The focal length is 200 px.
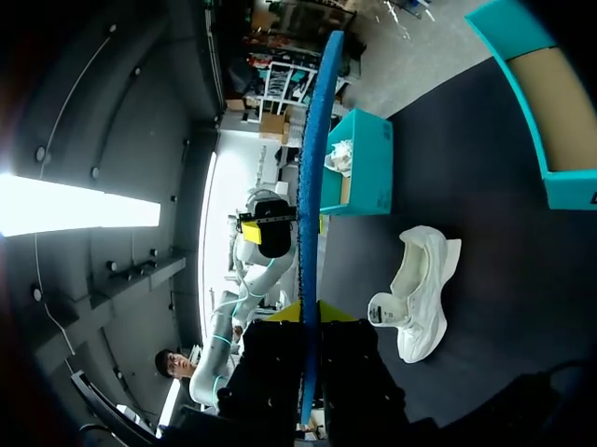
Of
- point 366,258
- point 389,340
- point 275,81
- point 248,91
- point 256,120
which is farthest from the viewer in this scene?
point 256,120

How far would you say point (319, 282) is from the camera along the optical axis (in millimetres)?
1030

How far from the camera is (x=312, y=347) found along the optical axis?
0.084 m

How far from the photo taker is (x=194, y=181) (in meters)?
4.214

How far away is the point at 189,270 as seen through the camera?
431.0 centimetres

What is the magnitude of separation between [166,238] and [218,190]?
1802 mm

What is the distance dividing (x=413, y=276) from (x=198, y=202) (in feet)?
16.514

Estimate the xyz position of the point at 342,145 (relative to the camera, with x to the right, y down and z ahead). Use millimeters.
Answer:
(106, -285, 620)

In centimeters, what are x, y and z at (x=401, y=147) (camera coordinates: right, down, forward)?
(25.7, -23.4, 48.3)

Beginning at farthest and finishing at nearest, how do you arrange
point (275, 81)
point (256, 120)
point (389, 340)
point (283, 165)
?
point (256, 120)
point (283, 165)
point (275, 81)
point (389, 340)

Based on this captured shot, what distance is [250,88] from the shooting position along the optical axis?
9.489 feet

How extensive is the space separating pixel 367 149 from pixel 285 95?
3.796 meters

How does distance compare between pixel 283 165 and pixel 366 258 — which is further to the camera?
pixel 283 165

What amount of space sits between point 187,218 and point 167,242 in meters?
0.824

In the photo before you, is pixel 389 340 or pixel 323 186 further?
pixel 323 186

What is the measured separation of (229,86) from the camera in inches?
135.81

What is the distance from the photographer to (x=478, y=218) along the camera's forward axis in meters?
0.259

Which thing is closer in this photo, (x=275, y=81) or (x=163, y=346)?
(x=275, y=81)

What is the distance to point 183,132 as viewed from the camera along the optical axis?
358.0 centimetres

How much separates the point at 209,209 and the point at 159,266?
1.916 m

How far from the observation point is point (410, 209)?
0.444 metres

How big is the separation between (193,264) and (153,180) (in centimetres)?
241.0

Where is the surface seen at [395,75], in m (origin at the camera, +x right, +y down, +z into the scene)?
(0.923, -1.700, 1.523)
